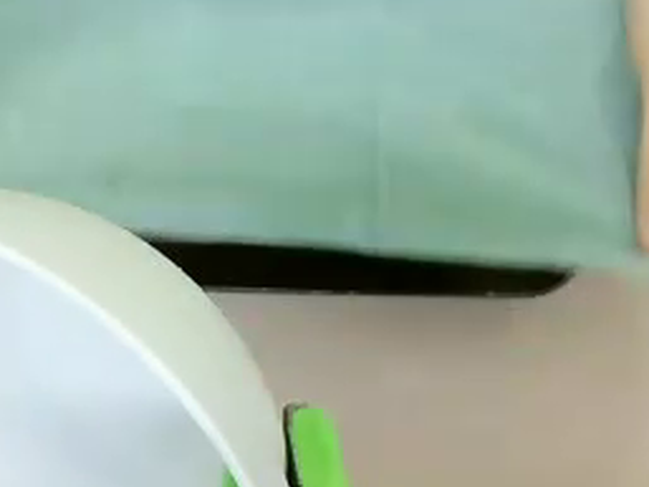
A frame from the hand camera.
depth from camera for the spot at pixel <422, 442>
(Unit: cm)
47.3 cm

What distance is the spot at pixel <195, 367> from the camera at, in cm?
12.1 cm

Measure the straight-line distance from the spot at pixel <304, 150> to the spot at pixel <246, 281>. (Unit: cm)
8.3 cm

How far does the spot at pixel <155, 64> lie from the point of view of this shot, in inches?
16.2 in

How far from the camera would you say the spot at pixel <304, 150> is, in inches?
15.7 in

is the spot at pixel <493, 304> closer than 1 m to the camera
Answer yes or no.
yes

